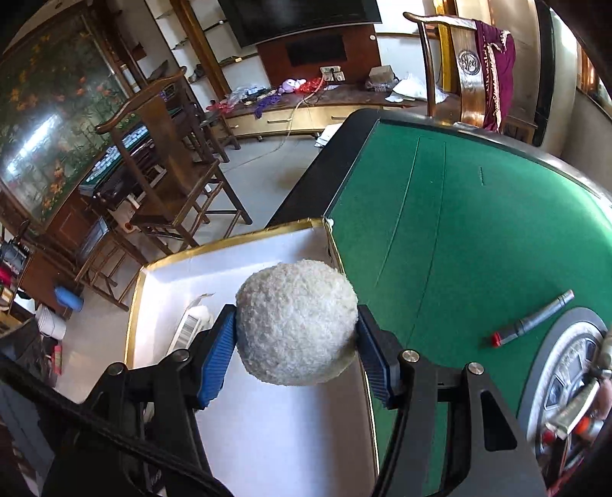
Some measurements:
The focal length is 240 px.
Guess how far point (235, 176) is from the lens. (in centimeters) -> 174.3 centimeters
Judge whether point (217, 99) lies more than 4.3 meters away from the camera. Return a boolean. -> false
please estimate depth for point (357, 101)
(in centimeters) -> 132.1 centimeters
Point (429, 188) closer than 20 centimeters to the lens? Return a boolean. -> false
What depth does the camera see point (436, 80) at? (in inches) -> 46.0 inches
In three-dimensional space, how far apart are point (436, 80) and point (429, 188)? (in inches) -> 69.0 inches
